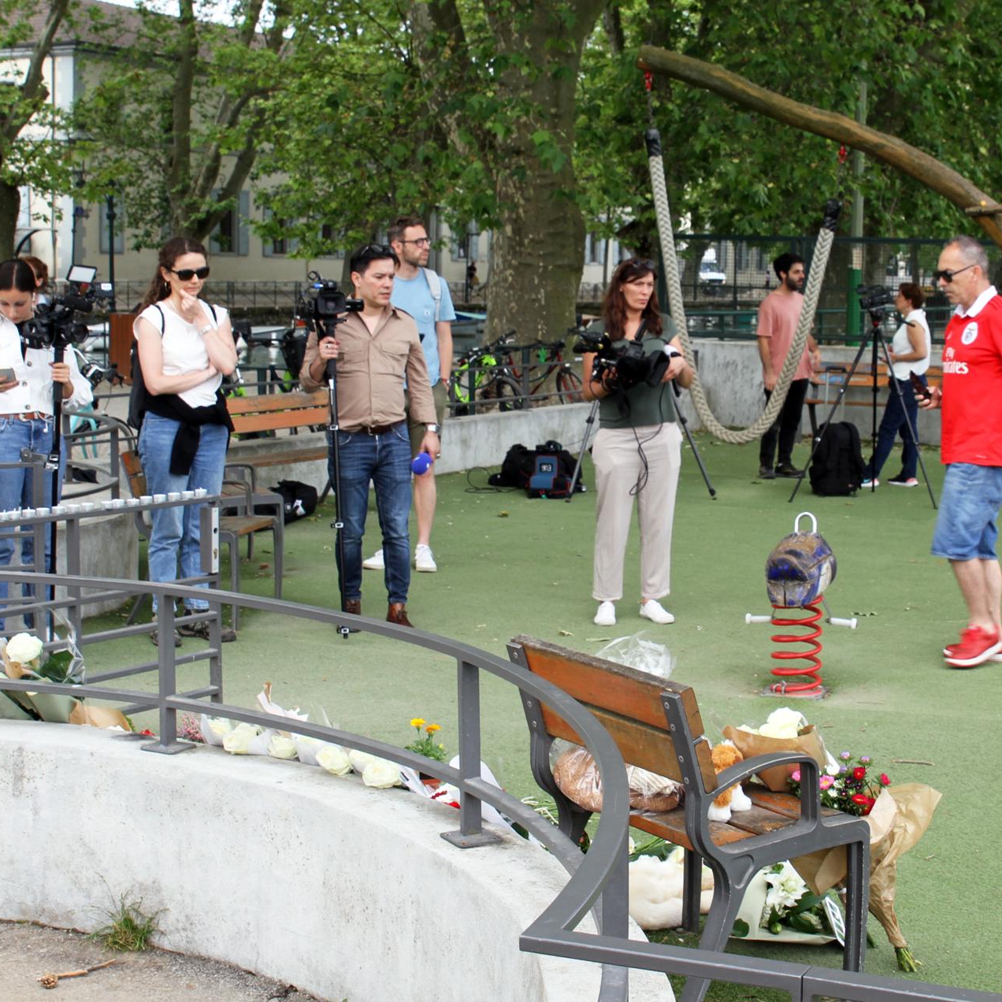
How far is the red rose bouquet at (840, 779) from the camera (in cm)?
412.5
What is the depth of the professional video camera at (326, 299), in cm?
754.3
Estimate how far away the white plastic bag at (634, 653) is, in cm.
512.5
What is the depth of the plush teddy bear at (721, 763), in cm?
393.2
